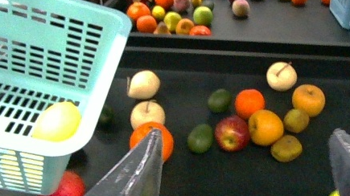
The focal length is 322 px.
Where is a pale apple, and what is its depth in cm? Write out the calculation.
Location: (282, 76)
Edges: (270, 87), (291, 66)
Span in pixels = √((291 - 270)² + (87 - 66)²) = 30 px
True span ≈ 8.8 cm
Distance = focal length · true span / span in pixels = 322 · 8.8 / 30 = 94.5 cm
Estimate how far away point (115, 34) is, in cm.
53.0
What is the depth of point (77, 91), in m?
0.628
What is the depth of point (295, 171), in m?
0.707
